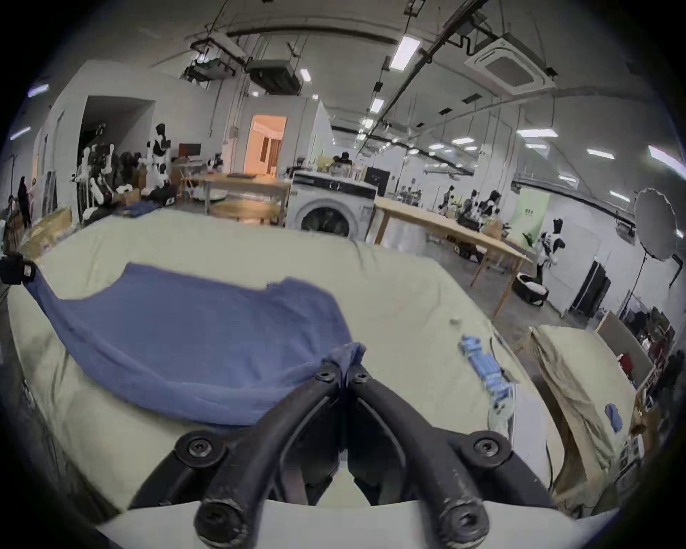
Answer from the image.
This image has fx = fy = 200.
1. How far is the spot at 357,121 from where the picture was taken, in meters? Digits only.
6.784
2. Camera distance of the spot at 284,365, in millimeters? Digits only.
314
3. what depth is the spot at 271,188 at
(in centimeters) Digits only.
139.5
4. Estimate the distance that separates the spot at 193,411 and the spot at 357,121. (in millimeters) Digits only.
9211
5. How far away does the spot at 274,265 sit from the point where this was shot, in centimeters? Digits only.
62.3
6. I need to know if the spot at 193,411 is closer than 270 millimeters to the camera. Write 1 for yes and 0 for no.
1
